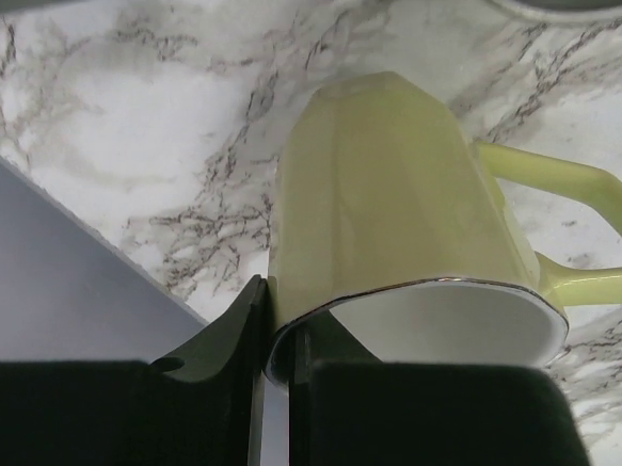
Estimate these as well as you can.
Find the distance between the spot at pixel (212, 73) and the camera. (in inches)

Around 7.8 inches

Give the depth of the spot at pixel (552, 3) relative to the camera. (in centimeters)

Around 16.1 centimeters

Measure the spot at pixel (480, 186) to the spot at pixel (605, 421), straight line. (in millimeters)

Around 269 millimeters

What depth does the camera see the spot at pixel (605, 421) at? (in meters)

Around 0.282 meters

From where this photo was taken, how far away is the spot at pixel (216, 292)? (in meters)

Around 0.276 meters

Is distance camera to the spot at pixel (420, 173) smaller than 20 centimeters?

Yes

